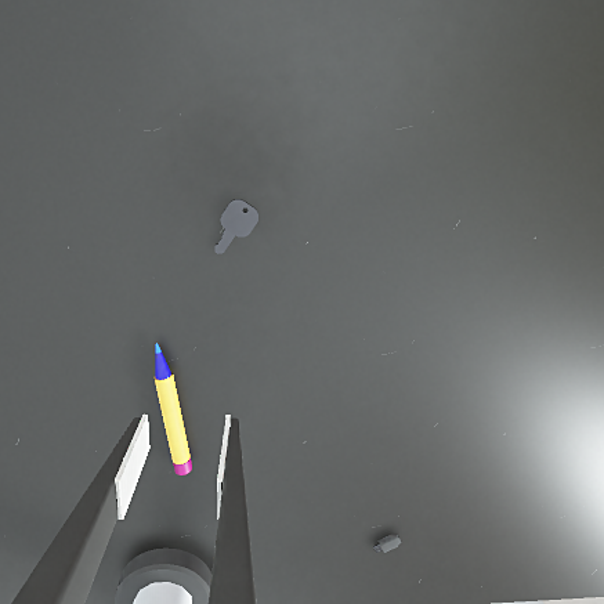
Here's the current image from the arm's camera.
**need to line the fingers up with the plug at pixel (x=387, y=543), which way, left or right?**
right

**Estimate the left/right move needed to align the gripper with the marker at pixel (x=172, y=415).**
left 5.7 centimetres

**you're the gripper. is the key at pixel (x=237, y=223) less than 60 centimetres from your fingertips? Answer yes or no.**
yes

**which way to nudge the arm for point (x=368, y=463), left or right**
right

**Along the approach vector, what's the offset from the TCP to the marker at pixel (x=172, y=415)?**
23.8 centimetres

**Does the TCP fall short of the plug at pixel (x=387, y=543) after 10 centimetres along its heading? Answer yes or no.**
yes

